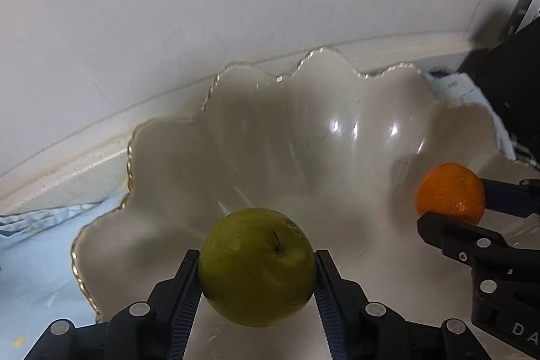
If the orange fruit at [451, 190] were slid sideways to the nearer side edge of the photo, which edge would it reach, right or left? Right
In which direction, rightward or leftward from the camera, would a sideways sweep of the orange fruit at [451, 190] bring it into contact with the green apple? Leftward
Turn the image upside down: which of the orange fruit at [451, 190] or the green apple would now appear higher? The green apple
